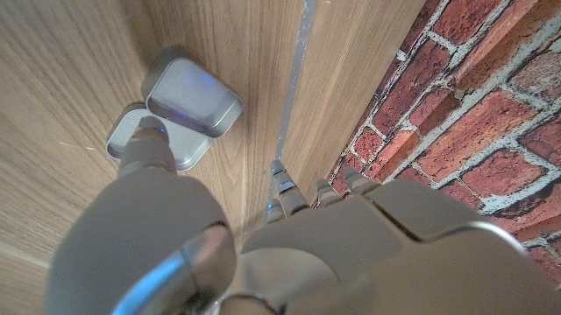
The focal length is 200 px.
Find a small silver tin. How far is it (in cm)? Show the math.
Position in the image: (188, 97)
Endpoints: (149, 70), (229, 128)
Size in the image = sqrt((229 - 149)**2 + (128 - 70)**2) = 99 px
True size ~ 9.8 cm
Depth = focal length * true size / size in the image = 200 * 9.8 / 99 = 19.8 cm
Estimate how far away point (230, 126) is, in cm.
24.2
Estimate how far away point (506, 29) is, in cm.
27.3
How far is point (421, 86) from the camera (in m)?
0.377
